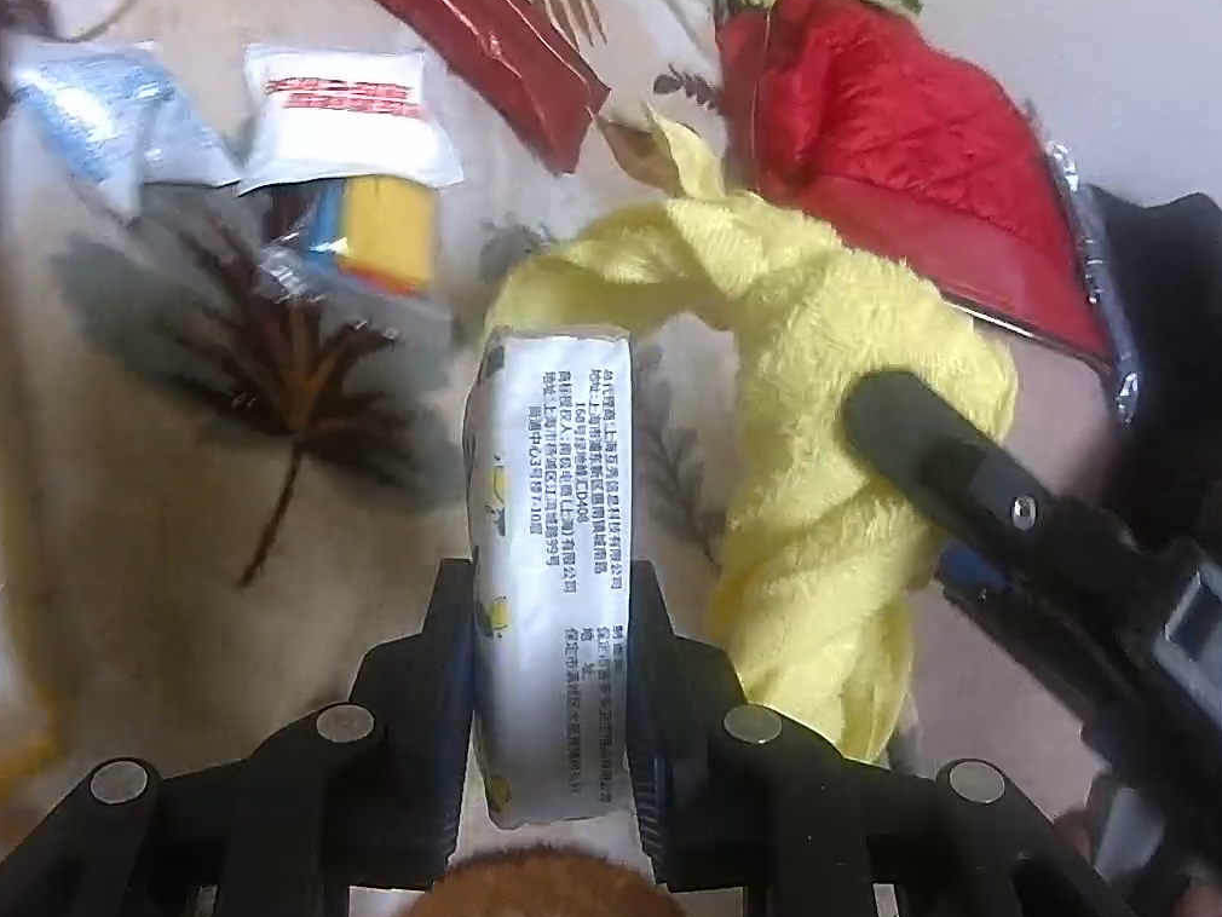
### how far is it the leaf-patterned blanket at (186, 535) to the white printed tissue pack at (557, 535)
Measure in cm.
~13.1 cm

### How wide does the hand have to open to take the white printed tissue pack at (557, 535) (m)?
~0.021 m

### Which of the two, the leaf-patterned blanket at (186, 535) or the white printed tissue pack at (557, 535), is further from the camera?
The leaf-patterned blanket

